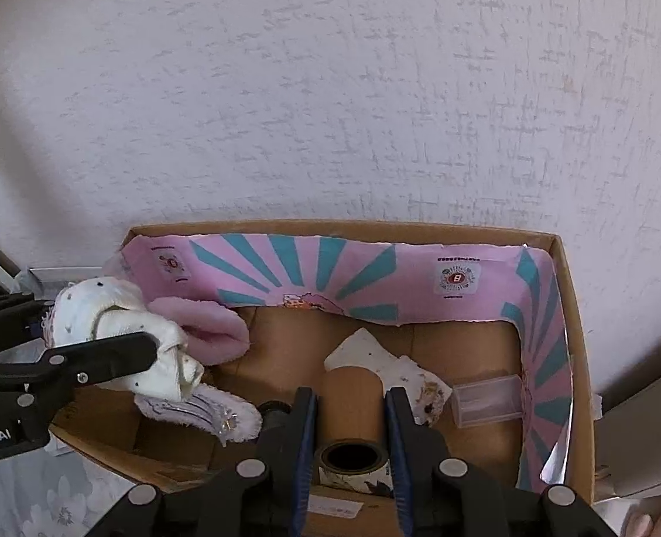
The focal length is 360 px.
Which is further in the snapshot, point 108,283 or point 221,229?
point 221,229

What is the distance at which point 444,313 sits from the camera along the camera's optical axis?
0.813 feet

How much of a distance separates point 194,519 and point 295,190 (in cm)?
19.6

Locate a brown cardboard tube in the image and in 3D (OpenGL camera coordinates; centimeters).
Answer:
[350,411], at (0.6, -4.4, -10.5)

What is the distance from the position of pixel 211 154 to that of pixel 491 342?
232 mm

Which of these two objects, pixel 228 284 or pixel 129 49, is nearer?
pixel 129 49

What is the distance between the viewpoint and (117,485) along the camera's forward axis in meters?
0.230

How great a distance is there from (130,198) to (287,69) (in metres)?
0.175

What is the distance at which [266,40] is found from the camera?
6.09 inches

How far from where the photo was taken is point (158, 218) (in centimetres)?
27.5

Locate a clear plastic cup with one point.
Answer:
(485,400)

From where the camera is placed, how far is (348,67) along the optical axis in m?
0.163

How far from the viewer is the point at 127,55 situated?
16.2 cm

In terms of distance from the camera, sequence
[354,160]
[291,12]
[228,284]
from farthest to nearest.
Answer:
[228,284]
[354,160]
[291,12]

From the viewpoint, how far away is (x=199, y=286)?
28.9 centimetres

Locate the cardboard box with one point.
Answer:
[575, 353]

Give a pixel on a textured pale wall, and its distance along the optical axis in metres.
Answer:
[348, 84], 0.170 metres

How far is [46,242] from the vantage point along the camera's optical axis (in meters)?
0.344

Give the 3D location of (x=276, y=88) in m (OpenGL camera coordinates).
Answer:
(-0.030, 0.097, -0.175)

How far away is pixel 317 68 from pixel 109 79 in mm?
136

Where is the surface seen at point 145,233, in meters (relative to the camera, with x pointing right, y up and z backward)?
(-0.150, 0.031, -0.266)
